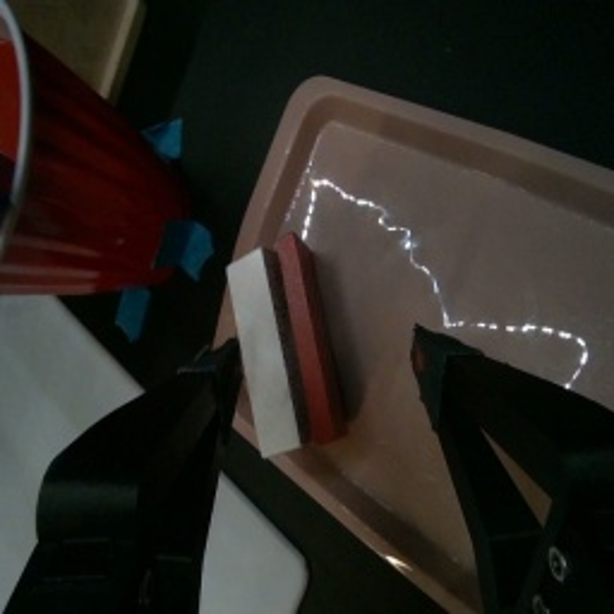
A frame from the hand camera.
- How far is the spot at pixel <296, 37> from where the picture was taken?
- around 21.4 centimeters
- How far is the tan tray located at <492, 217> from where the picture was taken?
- around 16.3 centimeters
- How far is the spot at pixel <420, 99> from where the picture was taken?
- around 18.2 centimeters
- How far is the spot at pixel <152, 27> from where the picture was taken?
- around 26.3 centimeters
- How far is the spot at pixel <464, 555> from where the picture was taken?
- around 16.0 centimeters
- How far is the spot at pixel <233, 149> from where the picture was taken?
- around 22.6 centimeters
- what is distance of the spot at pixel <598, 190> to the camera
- around 14.0 centimeters
